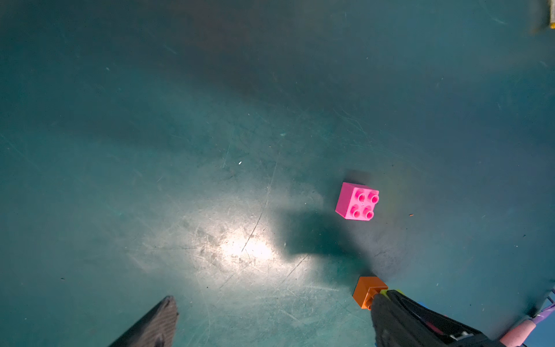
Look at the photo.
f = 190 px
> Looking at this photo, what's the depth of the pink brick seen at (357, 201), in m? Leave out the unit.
0.195
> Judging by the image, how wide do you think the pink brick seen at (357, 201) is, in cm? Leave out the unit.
3.6
